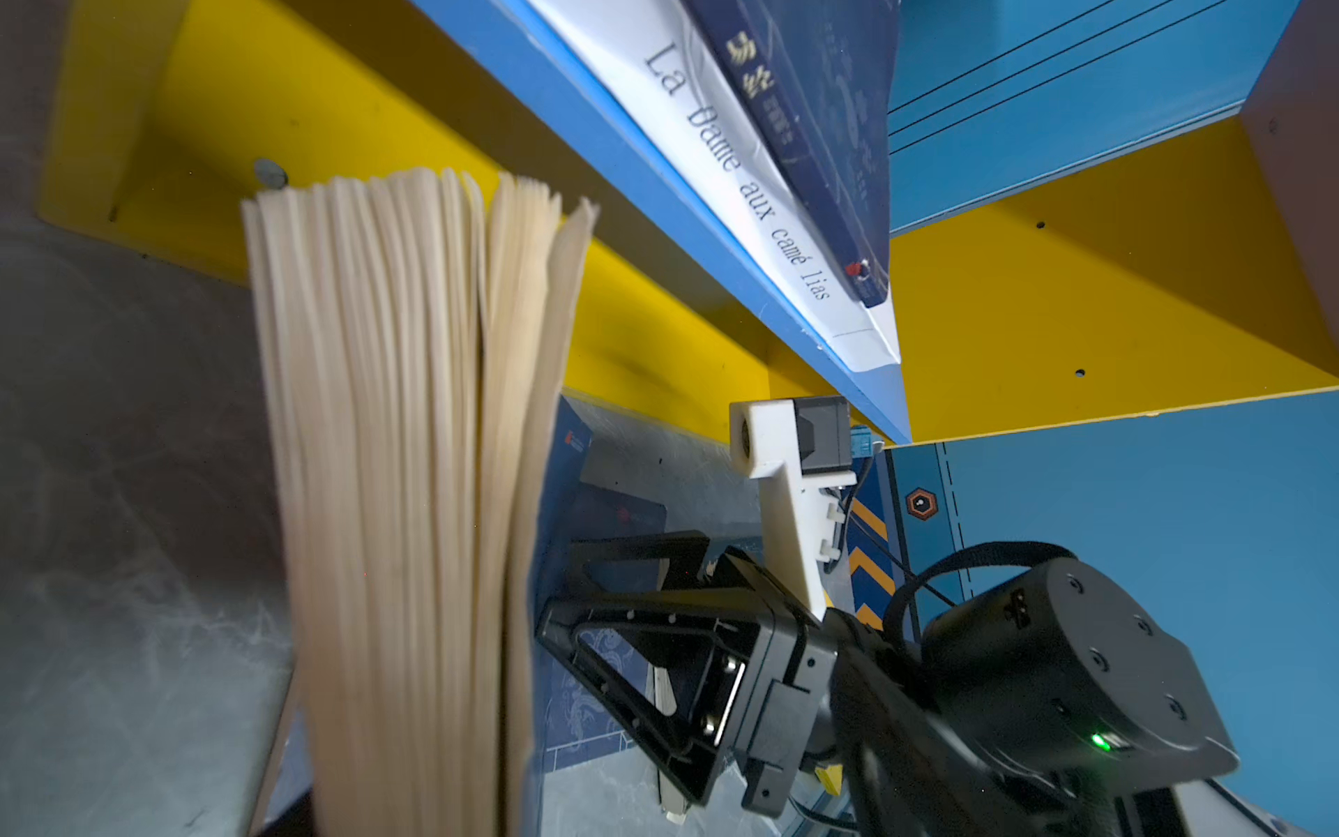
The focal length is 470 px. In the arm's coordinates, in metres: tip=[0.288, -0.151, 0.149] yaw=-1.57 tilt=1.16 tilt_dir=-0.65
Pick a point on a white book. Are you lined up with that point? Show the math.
White book: pixel (639, 44)
Spot straight below the gripper: (337, 647)
Error right in the picture ≈ -0.037 m (as if seen from straight overhead; perspective puts the point's pixel right of the landing spot)
Error up in the picture ≈ 0.109 m
Picture right, in the arm's axes = (cos(yaw), sin(yaw)) = (cos(-1.57), sin(-1.57)) = (0.001, -1.000)
Picture up, in the arm's axes = (-sin(yaw), cos(yaw)) = (1.000, 0.001)
Move = error right · picture right + error up · picture up = -0.037 · (0.001, -1.000) + 0.109 · (1.000, 0.001) = (0.109, 0.037) m
New position = tip + move = (0.288, -0.151) + (0.109, 0.037) = (0.397, -0.114) m
Length of the move = √(0.109² + 0.037²) = 0.115 m
Lined up (within 0.02 m)? 0.115 ≥ 0.02, so no
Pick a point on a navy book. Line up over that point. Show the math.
Navy book: pixel (811, 120)
Spot straight below the gripper: (337, 647)
Error right in the picture ≈ 0.005 m
Error up in the picture ≈ 0.117 m
Picture right, in the arm's axes = (cos(yaw), sin(yaw)) = (cos(-1.57), sin(-1.57)) = (0.001, -1.000)
Picture up, in the arm's axes = (-sin(yaw), cos(yaw)) = (1.000, 0.001)
Move = error right · picture right + error up · picture up = 0.005 · (0.001, -1.000) + 0.117 · (1.000, 0.001) = (0.117, -0.005) m
New position = tip + move = (0.288, -0.151) + (0.117, -0.005) = (0.405, -0.156) m
Length of the move = √(0.117² + (-0.005)²) = 0.117 m
Already lined up (within 0.02 m)? 0.117 ≥ 0.02, so no
